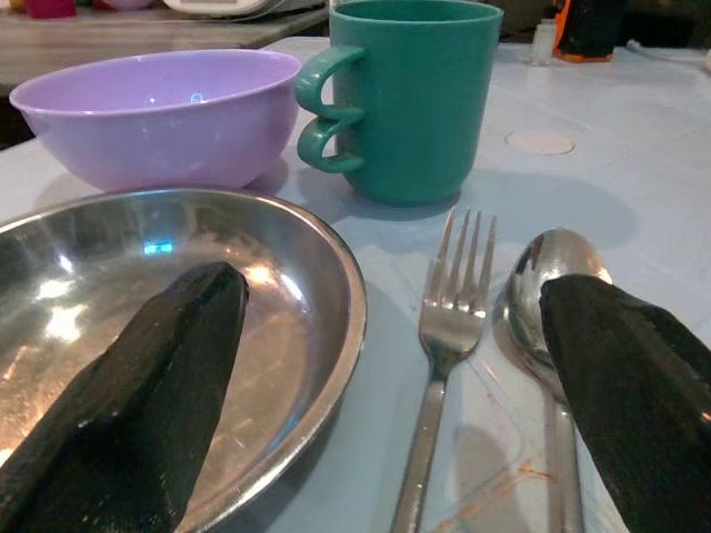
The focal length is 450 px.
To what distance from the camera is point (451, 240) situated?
0.21 meters

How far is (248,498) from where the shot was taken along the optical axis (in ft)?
0.30

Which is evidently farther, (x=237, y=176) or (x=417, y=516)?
(x=237, y=176)

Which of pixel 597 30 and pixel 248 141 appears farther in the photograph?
pixel 597 30

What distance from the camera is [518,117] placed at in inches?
14.69

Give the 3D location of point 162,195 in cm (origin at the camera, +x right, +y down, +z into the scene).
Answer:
(-8.4, -2.8, 19.4)

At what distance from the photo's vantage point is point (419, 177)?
0.22 metres

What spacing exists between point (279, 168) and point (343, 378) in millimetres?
199

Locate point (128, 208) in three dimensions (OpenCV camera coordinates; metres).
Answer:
(-0.097, -0.022, 0.192)

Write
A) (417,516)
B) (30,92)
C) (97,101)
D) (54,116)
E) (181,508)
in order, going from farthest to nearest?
(97,101) → (30,92) → (54,116) → (417,516) → (181,508)

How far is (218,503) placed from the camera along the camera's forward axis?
90mm

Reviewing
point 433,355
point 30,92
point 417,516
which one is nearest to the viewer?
point 417,516

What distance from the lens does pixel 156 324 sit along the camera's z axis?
0.228 ft

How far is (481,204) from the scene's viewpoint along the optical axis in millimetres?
249

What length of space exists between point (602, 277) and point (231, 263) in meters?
0.14

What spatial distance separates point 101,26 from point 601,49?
30.57 inches

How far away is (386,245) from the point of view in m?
0.21

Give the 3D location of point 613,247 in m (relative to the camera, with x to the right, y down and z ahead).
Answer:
(0.123, -0.006, 0.215)

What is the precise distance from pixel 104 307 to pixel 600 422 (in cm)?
17.4

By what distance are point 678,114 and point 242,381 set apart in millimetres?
405

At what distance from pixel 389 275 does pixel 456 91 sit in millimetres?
86

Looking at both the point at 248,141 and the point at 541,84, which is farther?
the point at 541,84

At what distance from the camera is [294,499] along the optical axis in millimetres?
119
